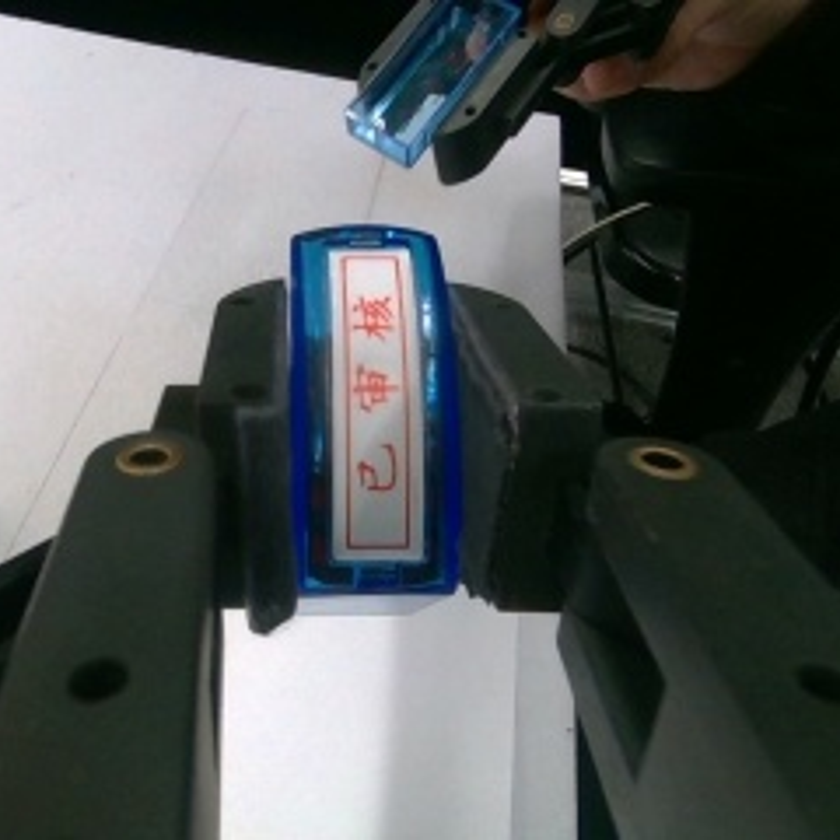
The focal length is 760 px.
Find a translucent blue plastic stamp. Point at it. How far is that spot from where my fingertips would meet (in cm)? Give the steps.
Where the fingertips would meet: at (345, 387), depth: about 10.8 cm
Translucent blue plastic stamp: at (376, 435), depth: about 10.1 cm
Forward = object depth - fingertip depth = 10.1 - 10.8 = -0.7 cm
Right of the fingertips: about 0.4 cm
Down from the fingertips: about 0.7 cm
Distance = sqrt(forward^2 + right^2 + down^2) = sqrt((-0.7)^2 + 0.4^2 + 0.7^2) = 1.1 cm
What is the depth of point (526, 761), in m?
0.237
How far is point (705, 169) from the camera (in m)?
0.335
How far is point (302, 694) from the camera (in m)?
0.243
